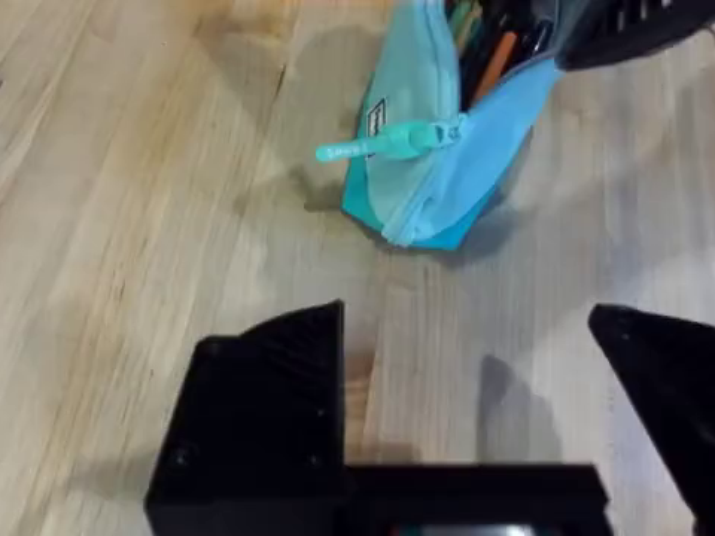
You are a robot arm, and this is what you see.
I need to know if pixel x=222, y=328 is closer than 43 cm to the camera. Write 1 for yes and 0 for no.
1
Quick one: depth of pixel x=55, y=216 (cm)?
I'd say 31 cm.
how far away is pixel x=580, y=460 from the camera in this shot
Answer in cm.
Around 30 cm.
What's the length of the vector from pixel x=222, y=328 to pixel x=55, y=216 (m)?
Somewhere around 0.12 m.
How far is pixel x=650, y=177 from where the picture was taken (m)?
0.38 m.
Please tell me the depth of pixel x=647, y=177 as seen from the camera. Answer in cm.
It's about 38 cm away.
